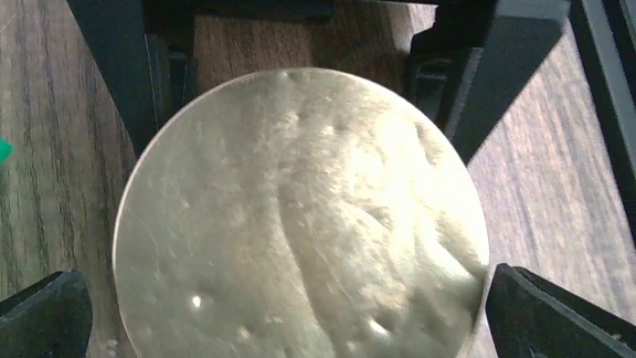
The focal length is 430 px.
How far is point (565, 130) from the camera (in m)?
0.174
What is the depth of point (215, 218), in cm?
9.5
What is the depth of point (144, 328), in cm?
8.9
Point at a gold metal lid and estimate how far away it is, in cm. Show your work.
Location: (300, 245)
Opposite edges: (115, 234), (486, 234)
Apparent size = 486 - 115 = 371 px
Actual size: about 8.2 cm
Distance from the camera = focal length * actual size / apparent size = 430 * 8.2 / 371 = 9.5 cm
